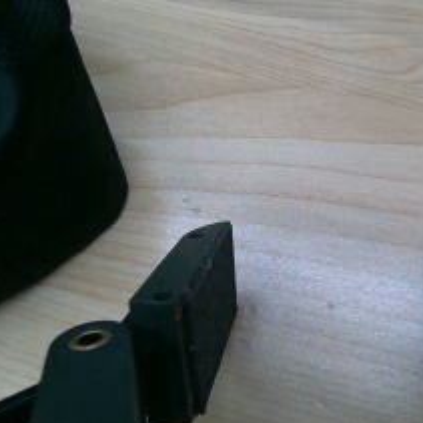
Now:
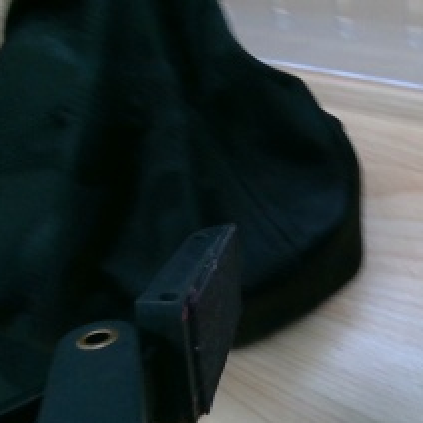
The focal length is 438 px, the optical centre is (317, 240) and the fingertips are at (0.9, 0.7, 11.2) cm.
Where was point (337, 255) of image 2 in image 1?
[73, 195]
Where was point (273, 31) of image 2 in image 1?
out of view
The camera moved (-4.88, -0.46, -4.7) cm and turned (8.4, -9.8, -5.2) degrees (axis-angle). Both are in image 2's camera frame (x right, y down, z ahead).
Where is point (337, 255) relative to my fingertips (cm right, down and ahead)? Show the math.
In image 1: (73, 195)
Lens distortion: small
With the camera's turn undone = (73, 195) rotated by (-8.4, 9.8, 5.2) degrees = (167, 243)
Shift in x = 167 - 337 = -170 px
Pixels from centre = 167 - 317 = -150 px
Depth = (focal length * move right - pixels from centre * move ahead) / shift = (438 * (-4.88) - (-150) * (-4.7)) / (-170) = (-2137.44 - 705) / (-170) = -2842.44 / (-170) = 16.7 cm
Right of the camera = (x - centre x) * depth / focal length = (337 - 317) * 16.7 / 438 = 0.8 cm
Down from the camera = (y - centre y) * depth / focal length = (255 - 240) * 16.7 / 438 = 0.6 cm
Offset = (right, down, depth) - fingertips = (0.8, 0.6, 16.7) - (0.9, 0.7, 11.2) = (-0.1, -0.1, 5.5) cm
Would closing now pinch that exact spot? no
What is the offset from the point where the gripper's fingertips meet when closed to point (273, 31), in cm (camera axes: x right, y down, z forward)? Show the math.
In image 1: out of view, so can't triangulate
Depth by eye: about 25.3 cm
Right of the camera = (x - centre x) * depth / focal length = (273 - 317) * 25.3 / 438 = -2.5 cm
Down from the camera = (y - centre y) * depth / focal length = (31 - 240) * 25.3 / 438 = -12.1 cm
Offset = (right, down, depth) - fingertips = (-2.5, -12.1, 25.3) - (0.9, 0.7, 11.2) = (-3.4, -12.8, 14.1) cm
Would closing now pinch that exact spot? no
